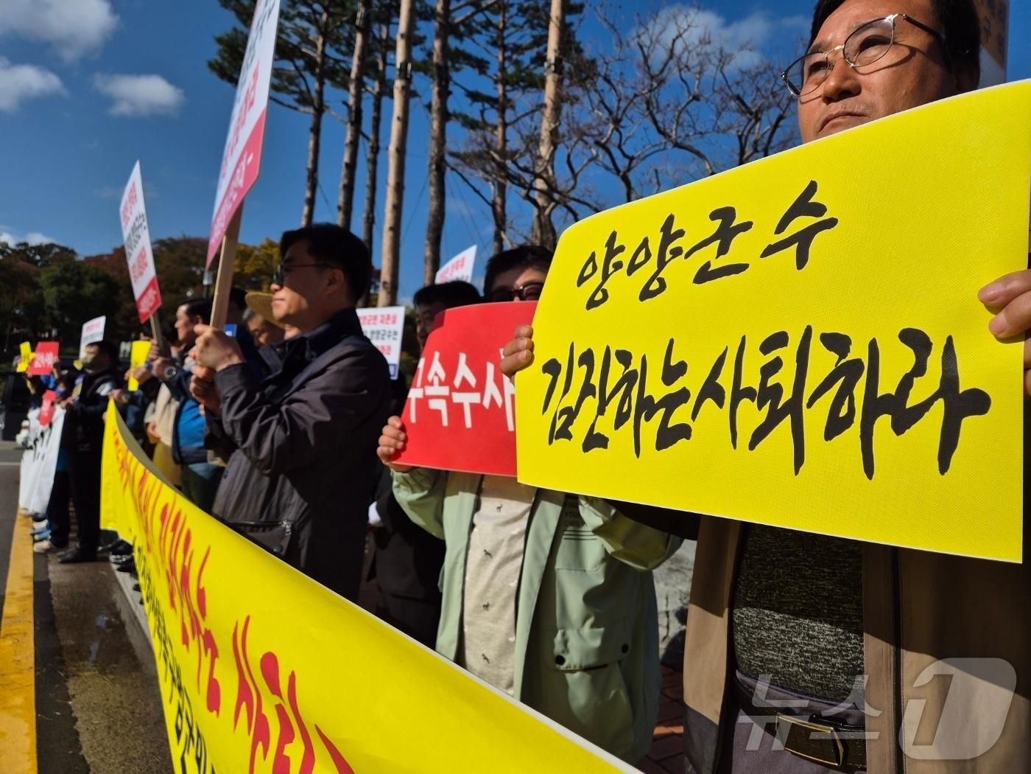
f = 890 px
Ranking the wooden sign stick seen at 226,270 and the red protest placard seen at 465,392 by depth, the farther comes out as the wooden sign stick.
